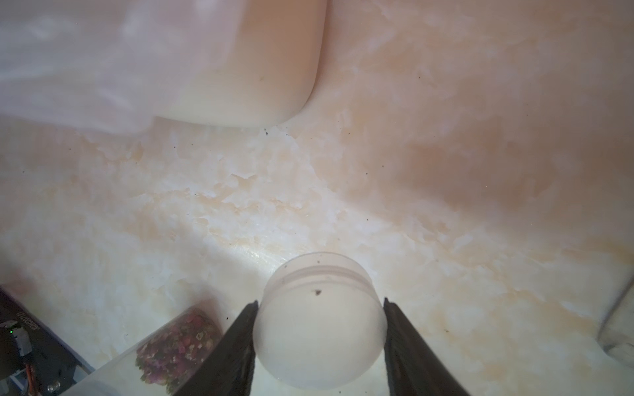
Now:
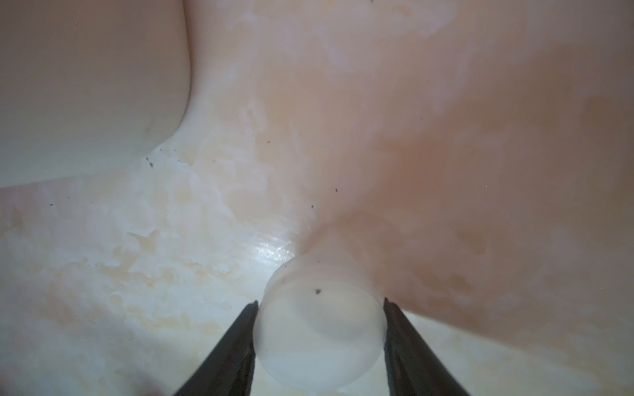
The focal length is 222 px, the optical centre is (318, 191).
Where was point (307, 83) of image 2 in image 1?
[378, 107]
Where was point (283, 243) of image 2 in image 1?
[343, 193]
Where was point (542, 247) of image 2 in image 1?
[484, 210]
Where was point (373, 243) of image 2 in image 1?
[398, 199]
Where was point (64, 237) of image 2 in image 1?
[176, 171]
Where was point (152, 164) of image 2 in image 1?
[267, 133]
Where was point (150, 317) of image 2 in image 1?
[227, 237]
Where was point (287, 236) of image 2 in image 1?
[347, 189]
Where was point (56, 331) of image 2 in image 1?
[134, 244]
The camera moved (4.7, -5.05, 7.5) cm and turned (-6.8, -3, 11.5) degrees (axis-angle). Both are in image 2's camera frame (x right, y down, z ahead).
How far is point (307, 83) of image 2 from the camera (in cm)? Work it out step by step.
Same point in image 1: (378, 107)
Lens distortion: small, but non-square pixels can throw off triangulation
Estimated depth ≈ 9.3 cm
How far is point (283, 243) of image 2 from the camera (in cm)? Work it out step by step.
Same point in image 1: (343, 193)
Lens distortion: small
Without the rotation = (343, 193) rotated by (6.8, 3, -11.5) degrees = (352, 160)
Disparity in y = 160 - 243 = -83 px
Pixels from centre = 160 - 191 = -31 px
Depth = (focal length · move down - pixels from centre · move ahead) / disparity = (222 · (-5.05) - (-31) · 7.5) / (-83) = (-1121.1 - (-232.5)) / (-83) = -888.6 / (-83) = 10.7 cm
